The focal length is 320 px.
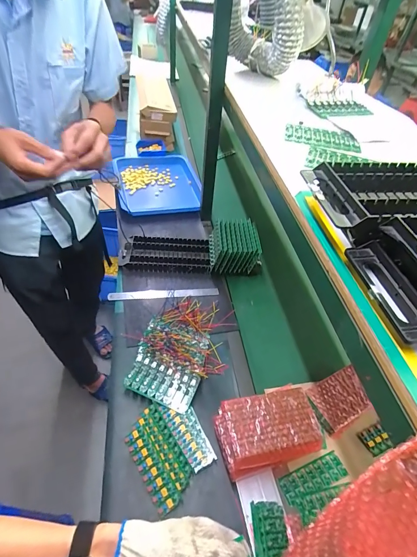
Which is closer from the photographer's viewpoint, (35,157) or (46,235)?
(35,157)

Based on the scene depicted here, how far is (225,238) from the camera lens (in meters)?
1.01

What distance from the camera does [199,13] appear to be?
1980 mm

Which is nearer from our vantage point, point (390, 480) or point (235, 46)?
point (390, 480)

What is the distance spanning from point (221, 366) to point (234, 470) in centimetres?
19.2

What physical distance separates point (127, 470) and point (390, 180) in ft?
2.30

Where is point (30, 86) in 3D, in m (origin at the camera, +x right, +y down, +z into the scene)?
(-0.405, -0.437, 0.725)

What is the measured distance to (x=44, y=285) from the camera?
3.496 ft

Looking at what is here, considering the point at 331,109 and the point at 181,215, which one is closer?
the point at 331,109

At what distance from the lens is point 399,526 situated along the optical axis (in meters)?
0.26

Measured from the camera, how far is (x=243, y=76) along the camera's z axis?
1032 mm

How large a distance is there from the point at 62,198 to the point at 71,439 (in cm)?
100.3

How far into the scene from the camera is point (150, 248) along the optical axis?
1.04 metres

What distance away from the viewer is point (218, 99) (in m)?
0.92

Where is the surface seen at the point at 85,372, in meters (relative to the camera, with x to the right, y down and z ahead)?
(-0.559, 0.428, 1.442)

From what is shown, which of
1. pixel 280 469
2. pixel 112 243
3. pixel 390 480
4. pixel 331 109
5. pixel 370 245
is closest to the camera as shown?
pixel 390 480

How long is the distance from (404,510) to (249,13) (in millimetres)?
2321

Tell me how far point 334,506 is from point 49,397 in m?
1.41

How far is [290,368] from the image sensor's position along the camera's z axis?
973 millimetres

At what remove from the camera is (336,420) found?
0.68 meters

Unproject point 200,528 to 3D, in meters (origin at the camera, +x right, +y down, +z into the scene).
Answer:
(-0.009, 0.269, 0.341)

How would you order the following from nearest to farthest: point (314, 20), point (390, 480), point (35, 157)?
point (390, 480) → point (35, 157) → point (314, 20)

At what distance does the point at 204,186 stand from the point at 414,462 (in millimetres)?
1055
